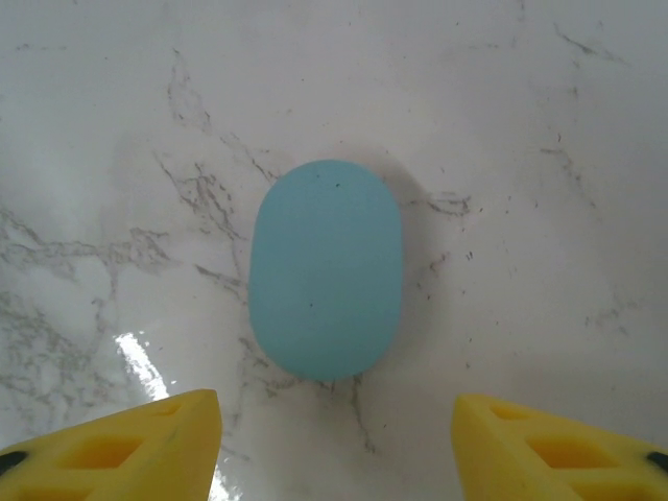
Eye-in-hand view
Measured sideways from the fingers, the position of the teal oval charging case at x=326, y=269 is 0.1 inches to the left.
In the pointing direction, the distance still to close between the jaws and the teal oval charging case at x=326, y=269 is 1.1 inches.
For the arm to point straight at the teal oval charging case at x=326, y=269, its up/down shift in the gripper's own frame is 0.8 inches up.
